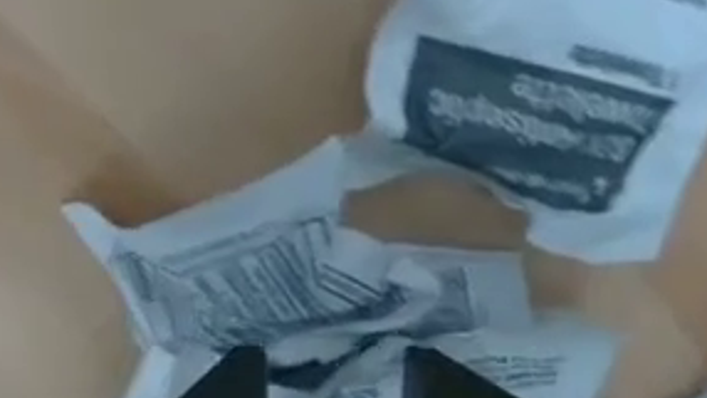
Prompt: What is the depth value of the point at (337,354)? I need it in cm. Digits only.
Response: 11.0

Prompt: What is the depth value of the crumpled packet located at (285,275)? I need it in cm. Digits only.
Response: 10.4

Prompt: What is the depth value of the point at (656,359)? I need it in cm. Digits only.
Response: 13.2

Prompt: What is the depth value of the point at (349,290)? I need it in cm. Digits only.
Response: 10.6

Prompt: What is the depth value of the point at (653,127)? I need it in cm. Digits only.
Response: 11.1

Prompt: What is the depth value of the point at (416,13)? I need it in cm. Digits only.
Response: 10.1

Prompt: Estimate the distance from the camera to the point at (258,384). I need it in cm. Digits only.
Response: 9.2

